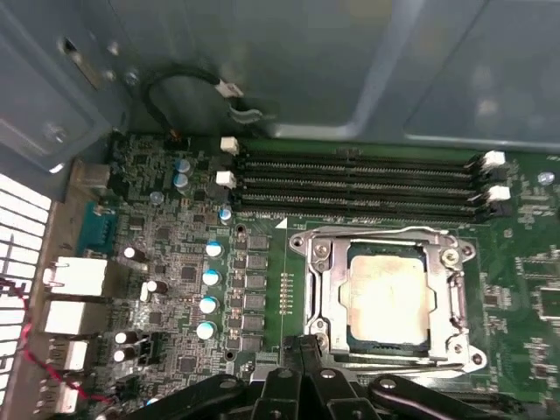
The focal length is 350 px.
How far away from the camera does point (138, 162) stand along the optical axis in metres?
0.205

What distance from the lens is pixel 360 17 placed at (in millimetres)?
127

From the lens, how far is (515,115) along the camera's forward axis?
178 mm

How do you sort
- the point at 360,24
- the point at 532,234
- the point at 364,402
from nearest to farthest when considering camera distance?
the point at 364,402
the point at 360,24
the point at 532,234

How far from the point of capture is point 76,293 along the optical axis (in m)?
0.155

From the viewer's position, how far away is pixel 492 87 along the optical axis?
15.8cm

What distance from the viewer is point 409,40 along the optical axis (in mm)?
135

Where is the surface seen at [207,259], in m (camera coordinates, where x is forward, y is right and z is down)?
(0.188, -0.038, 0.025)

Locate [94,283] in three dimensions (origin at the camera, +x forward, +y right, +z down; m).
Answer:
(0.157, -0.084, 0.032)

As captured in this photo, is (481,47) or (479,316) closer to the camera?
(481,47)

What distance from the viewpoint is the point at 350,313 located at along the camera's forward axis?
0.175m

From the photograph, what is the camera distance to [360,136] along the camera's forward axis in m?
0.206

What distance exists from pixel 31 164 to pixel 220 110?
9.0 centimetres

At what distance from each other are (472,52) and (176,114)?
0.142 meters

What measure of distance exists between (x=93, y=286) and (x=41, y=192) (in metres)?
0.048

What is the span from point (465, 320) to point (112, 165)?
210mm

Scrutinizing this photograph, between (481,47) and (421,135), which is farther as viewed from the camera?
(421,135)

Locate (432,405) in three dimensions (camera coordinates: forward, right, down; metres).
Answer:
(0.096, 0.043, 0.054)

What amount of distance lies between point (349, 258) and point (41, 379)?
15.7 centimetres

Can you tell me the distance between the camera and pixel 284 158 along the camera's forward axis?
0.205 metres

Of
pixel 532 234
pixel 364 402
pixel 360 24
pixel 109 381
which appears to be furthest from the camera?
pixel 532 234

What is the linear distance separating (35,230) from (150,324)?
0.071 metres
